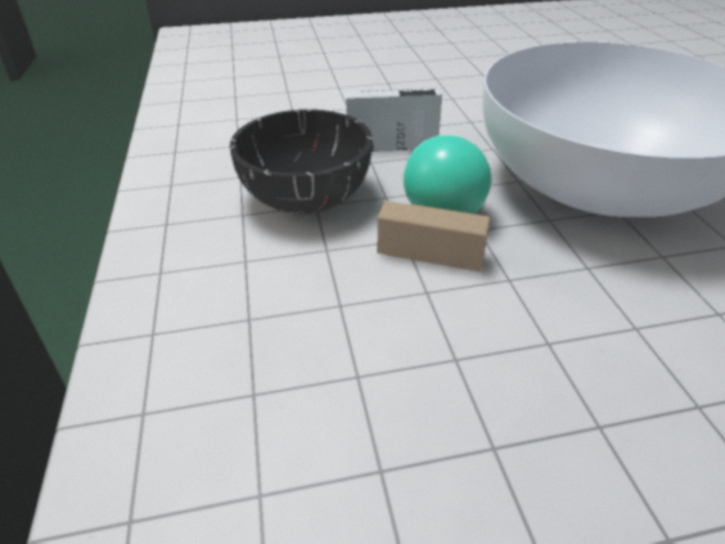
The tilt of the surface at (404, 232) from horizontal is 90°.
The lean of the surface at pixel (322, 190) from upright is 9°.
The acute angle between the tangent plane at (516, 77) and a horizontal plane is 79°.
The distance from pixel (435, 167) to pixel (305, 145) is 12.2 centimeters.
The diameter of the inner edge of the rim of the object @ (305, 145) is 8.7 centimeters.
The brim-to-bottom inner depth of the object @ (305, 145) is 4.1 centimeters.
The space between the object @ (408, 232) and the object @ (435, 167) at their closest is 0.5 centimeters.
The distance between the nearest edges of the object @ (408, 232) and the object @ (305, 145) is 2.7 centimeters.
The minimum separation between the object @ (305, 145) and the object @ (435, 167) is 2.3 centimeters.
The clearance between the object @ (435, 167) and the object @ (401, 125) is 6.3 centimeters.
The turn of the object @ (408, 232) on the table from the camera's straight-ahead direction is 73°.
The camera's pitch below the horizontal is 41°.
